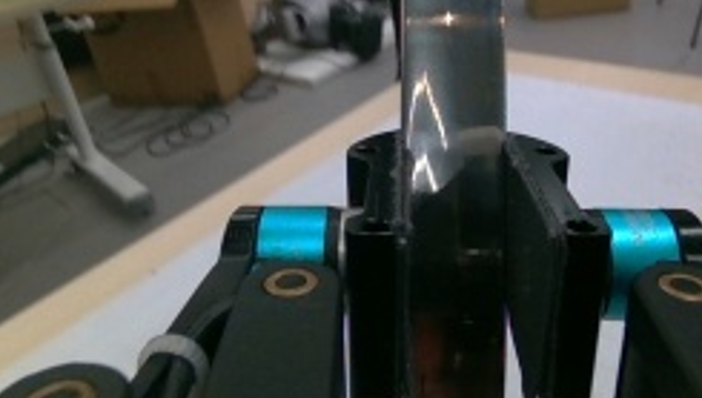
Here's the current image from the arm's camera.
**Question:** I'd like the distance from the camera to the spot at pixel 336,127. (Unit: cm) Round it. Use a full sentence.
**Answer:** The photo places the spot at pixel 336,127 at a depth of 64cm.

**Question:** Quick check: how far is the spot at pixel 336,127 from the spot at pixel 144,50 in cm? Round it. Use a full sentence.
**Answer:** Measured point to point, the spot at pixel 336,127 and the spot at pixel 144,50 are 185cm apart.

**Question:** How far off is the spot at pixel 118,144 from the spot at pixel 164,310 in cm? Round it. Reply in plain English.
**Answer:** Straight-line distance, the spot at pixel 164,310 to the spot at pixel 118,144: 190cm.

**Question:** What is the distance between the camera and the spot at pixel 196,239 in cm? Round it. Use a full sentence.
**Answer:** The photo places the spot at pixel 196,239 at a depth of 49cm.

